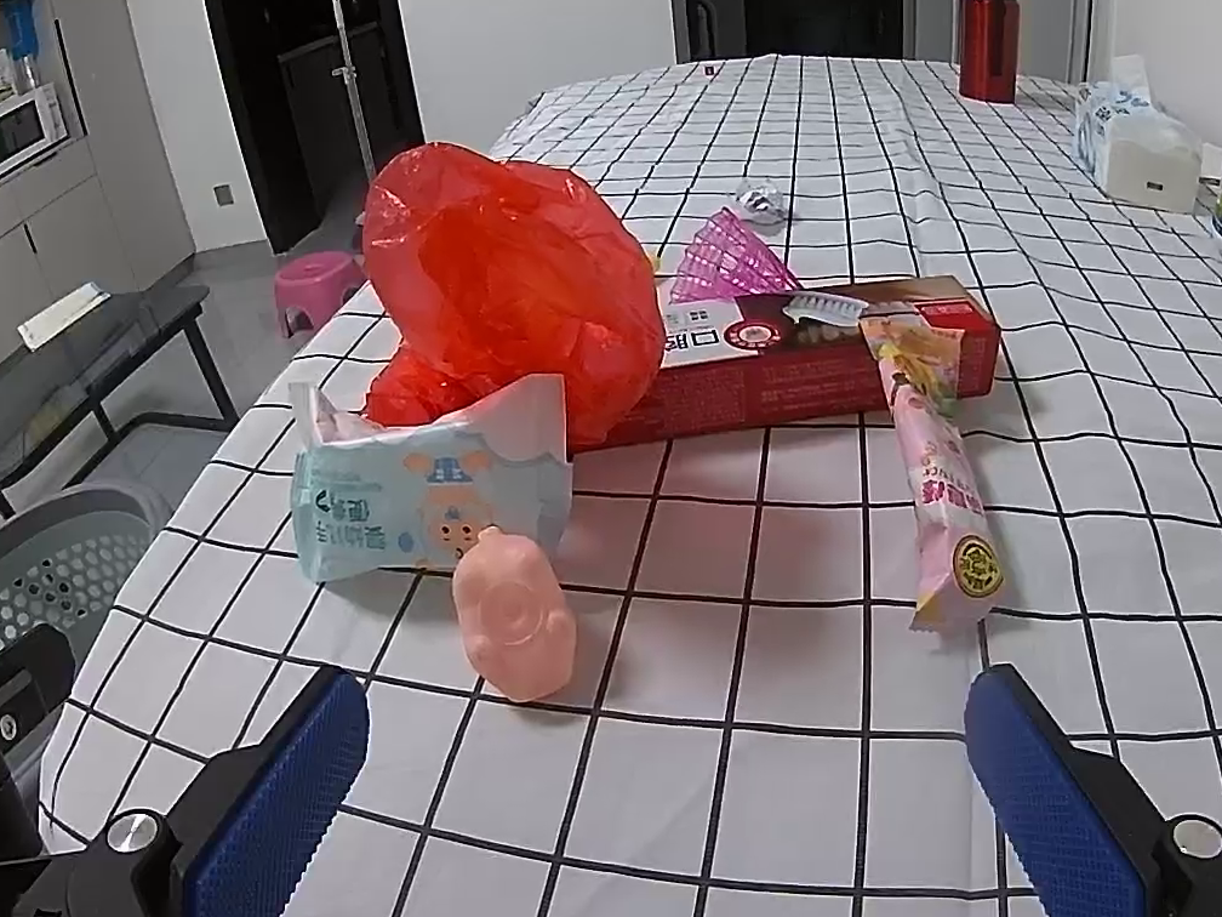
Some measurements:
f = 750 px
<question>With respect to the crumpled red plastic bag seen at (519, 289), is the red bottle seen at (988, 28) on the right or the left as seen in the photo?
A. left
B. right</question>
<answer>B.</answer>
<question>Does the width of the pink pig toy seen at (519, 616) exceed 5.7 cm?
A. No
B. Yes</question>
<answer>A.</answer>
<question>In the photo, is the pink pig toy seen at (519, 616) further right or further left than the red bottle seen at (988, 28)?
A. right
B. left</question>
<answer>B.</answer>
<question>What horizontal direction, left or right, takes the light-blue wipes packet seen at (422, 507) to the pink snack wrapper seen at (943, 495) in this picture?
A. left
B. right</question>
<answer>B.</answer>
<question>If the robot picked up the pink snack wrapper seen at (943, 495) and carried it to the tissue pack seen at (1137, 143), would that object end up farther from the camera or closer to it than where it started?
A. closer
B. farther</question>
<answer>B.</answer>
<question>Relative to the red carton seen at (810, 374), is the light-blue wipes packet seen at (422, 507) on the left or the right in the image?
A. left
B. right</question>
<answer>A.</answer>
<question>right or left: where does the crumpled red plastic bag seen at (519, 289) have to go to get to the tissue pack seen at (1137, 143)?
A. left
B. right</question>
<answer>B.</answer>
